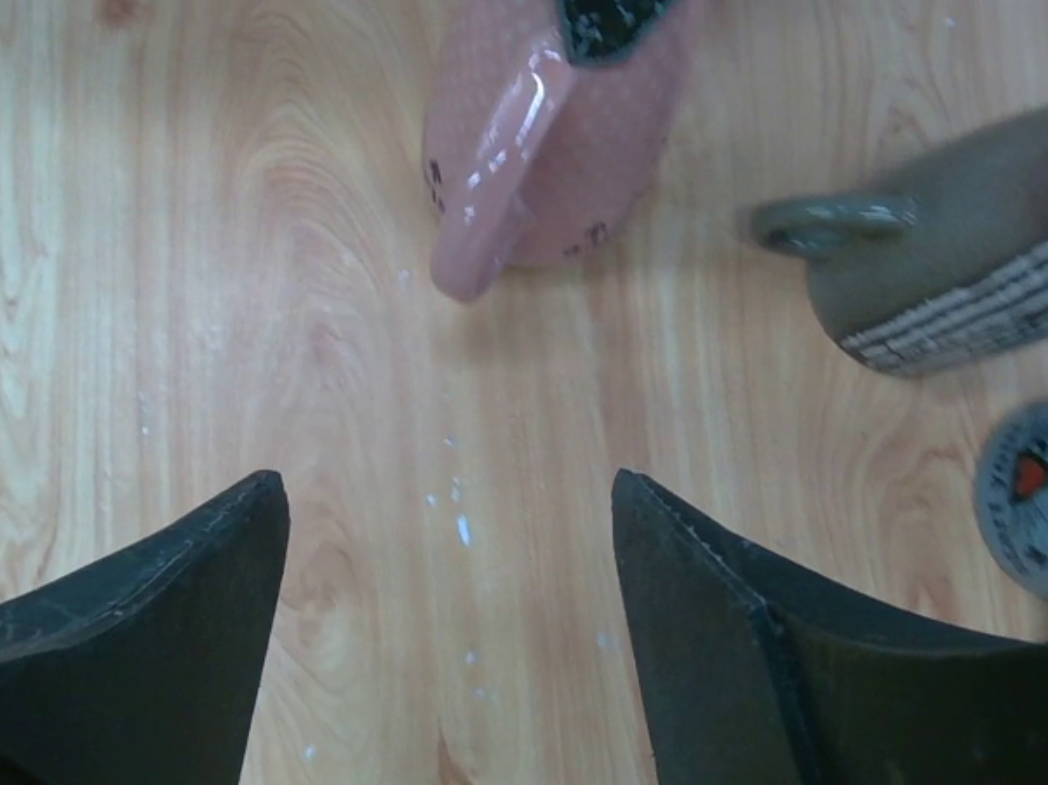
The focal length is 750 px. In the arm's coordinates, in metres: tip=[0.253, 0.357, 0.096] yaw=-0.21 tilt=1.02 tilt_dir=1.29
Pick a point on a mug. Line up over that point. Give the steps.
Mug: pixel (1033, 225)
Spot straight below the gripper: (405, 499)
Gap right in the image ≈ 0.139 m
Gap up in the image ≈ 0.061 m
Image right, in the arm's axes = (cos(yaw), sin(yaw)) = (cos(-0.21), sin(-0.21)) = (0.978, -0.208)
Image up, in the arm's axes = (-sin(yaw), cos(yaw)) = (0.208, 0.978)
Move = gap right × image right + gap up × image up = 0.139 × (0.978, -0.208) + 0.061 × (0.208, 0.978) = (0.149, 0.031) m
Goal = tip + move = (0.253, 0.357) + (0.149, 0.031) = (0.402, 0.388) m
Distance to move = √(0.149² + 0.031²) = 0.152 m
Lined up to begin with (within 0.02 m)? 0.152 ≥ 0.02, so no
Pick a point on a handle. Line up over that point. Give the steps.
Handle: pixel (490, 218)
Spot straight below the gripper: (405, 499)
Gap right in the image ≈ 0.016 m
Gap up in the image ≈ 0.064 m
Image right, in the arm's axes = (cos(yaw), sin(yaw)) = (cos(-0.21), sin(-0.21)) = (0.978, -0.208)
Image up, in the arm's axes = (-sin(yaw), cos(yaw)) = (0.208, 0.978)
Move = gap right × image right + gap up × image up = 0.016 × (0.978, -0.208) + 0.064 × (0.208, 0.978) = (0.029, 0.059) m
Goal = tip + move = (0.253, 0.357) + (0.029, 0.059) = (0.282, 0.416) m
Distance to move = √(0.029² + 0.059²) = 0.066 m
Lined up to begin with (within 0.02 m)? 0.066 ≥ 0.02, so no
